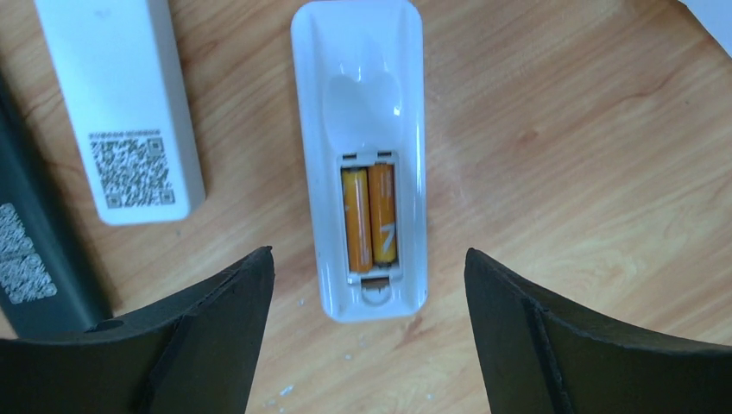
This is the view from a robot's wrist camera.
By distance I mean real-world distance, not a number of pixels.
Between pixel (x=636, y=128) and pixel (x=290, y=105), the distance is 15.8 cm.
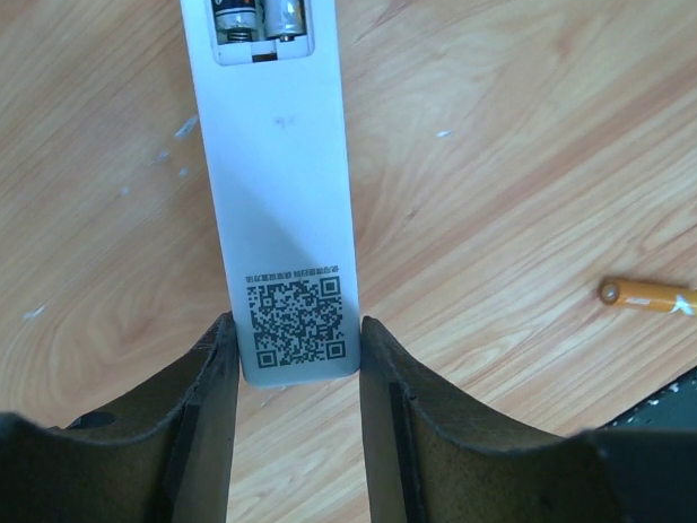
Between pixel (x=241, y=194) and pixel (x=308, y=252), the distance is 2.2 cm.
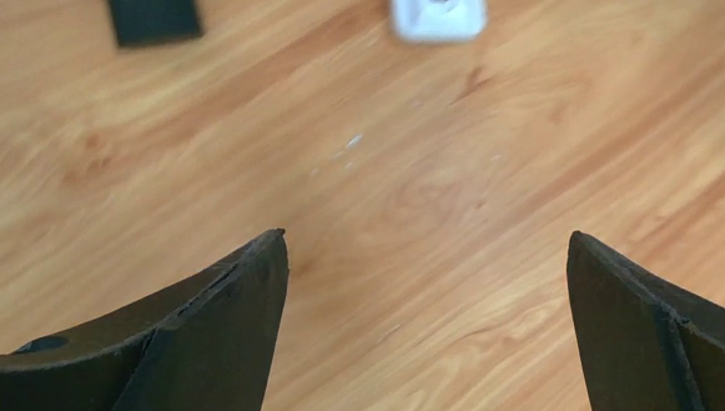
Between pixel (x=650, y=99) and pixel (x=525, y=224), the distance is 11.2 cm.
